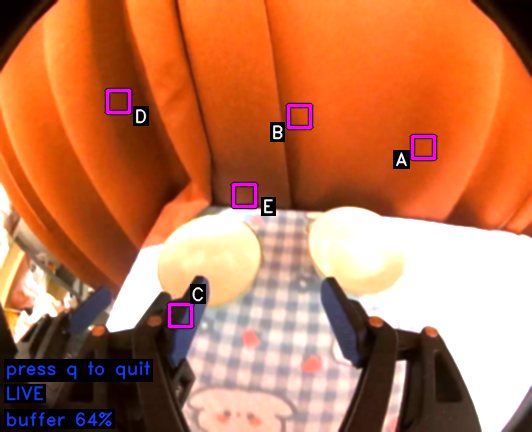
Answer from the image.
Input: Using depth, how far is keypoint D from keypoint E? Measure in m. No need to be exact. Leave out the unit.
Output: 0.28
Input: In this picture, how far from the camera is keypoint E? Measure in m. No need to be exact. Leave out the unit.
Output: 0.34
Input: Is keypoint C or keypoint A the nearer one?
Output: keypoint C
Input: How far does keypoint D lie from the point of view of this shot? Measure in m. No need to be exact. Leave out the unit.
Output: 0.22
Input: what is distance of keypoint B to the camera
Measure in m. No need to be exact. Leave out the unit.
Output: 0.22
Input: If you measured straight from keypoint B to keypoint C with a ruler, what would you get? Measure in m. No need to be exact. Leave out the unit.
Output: 0.24
